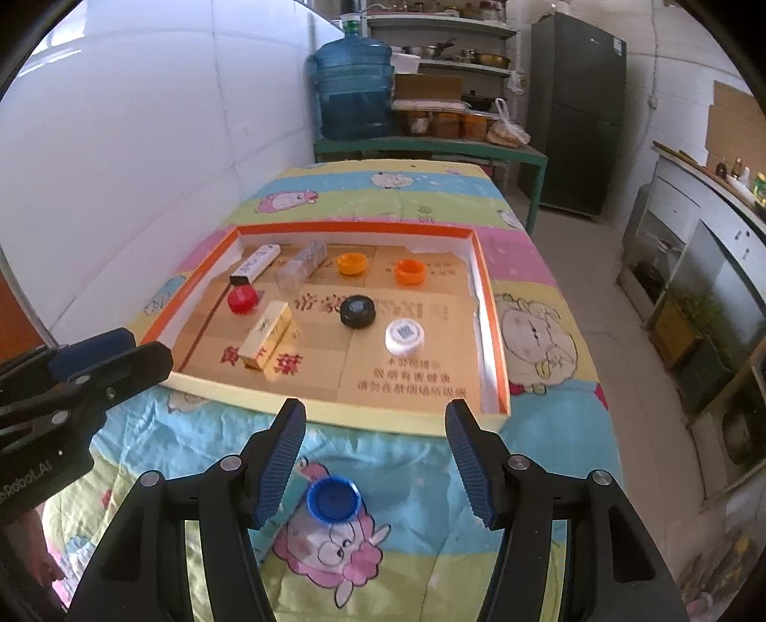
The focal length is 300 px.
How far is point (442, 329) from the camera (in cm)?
24.3
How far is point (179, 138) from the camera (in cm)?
30.3
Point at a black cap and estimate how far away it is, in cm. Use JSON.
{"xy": [357, 309], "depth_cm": 24.3}
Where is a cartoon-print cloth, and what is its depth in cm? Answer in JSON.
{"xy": [416, 556], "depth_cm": 12.8}
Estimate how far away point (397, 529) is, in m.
0.140
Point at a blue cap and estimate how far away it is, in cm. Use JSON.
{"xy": [333, 499], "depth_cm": 15.1}
